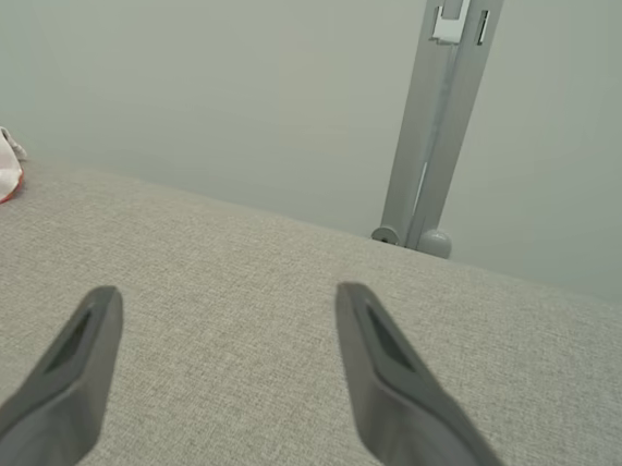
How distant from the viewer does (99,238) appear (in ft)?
1.174

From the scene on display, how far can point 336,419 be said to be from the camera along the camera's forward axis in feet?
0.802

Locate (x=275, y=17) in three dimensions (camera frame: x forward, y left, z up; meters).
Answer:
(0.674, 0.046, 0.263)

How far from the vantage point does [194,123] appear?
2.509 ft

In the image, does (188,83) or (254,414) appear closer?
(254,414)

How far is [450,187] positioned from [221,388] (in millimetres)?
524

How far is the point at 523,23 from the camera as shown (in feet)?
2.021

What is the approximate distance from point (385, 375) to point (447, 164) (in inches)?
25.19

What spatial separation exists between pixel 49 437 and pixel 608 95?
26.29 inches

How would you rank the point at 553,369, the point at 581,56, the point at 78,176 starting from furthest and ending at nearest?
1. the point at 581,56
2. the point at 78,176
3. the point at 553,369

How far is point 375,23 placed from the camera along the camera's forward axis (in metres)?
0.645

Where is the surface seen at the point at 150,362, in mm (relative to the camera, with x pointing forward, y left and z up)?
(256, 79, -65)

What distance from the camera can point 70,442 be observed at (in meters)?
0.073

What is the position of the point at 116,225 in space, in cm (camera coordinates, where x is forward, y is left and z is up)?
(38.1, 14.4, 0.5)

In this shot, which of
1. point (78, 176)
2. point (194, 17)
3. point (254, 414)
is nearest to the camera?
point (254, 414)

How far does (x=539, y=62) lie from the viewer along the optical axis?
62.6 centimetres

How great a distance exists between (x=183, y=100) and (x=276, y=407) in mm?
601

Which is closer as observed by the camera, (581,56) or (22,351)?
(22,351)

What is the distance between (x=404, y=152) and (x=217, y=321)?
0.461 m

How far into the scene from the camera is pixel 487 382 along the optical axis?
0.286 m

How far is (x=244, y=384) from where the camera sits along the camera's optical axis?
25.3 cm

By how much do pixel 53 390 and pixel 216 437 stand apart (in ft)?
0.540
